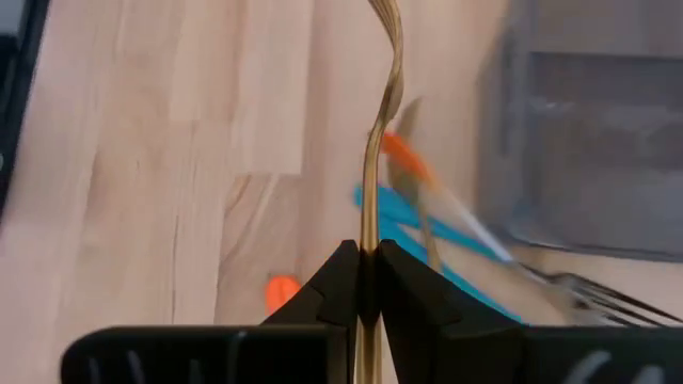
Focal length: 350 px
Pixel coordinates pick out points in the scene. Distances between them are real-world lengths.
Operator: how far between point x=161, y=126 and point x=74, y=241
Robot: roughly 0.090m
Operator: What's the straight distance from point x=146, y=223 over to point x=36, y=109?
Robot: roughly 0.117m
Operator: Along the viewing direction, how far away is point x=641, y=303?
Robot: roughly 0.186m
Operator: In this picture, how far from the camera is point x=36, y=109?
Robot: roughly 0.235m
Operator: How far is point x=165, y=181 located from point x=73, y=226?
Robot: roughly 0.065m
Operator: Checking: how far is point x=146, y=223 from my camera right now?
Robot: roughly 0.214m
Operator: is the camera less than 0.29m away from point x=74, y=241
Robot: yes
